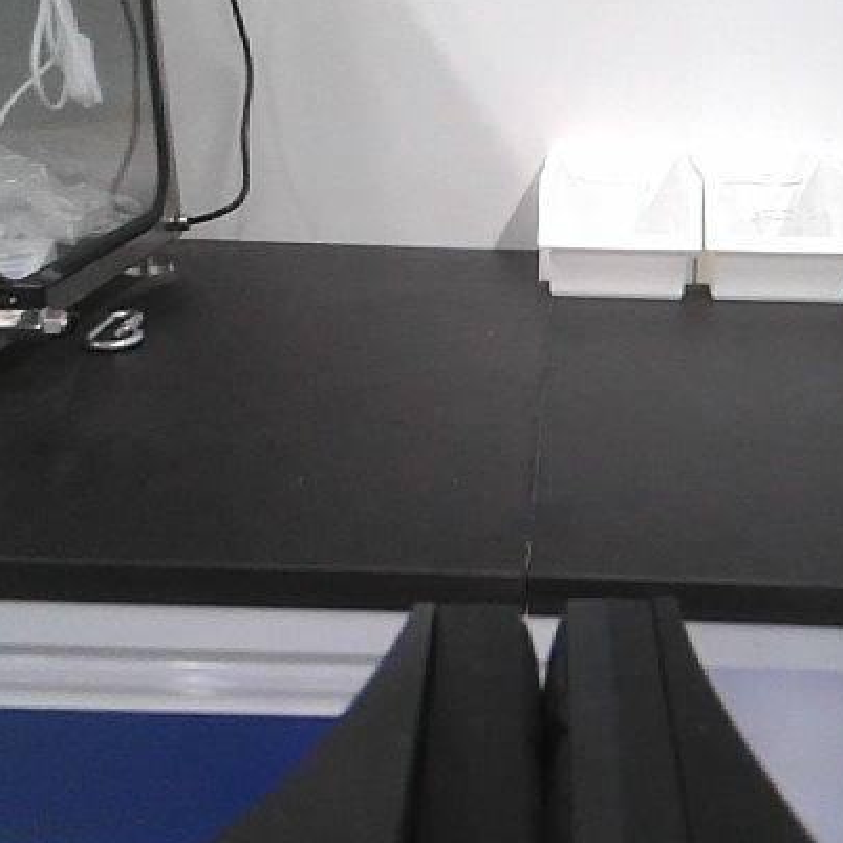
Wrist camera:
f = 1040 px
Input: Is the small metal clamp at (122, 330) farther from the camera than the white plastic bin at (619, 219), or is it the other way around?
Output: the white plastic bin
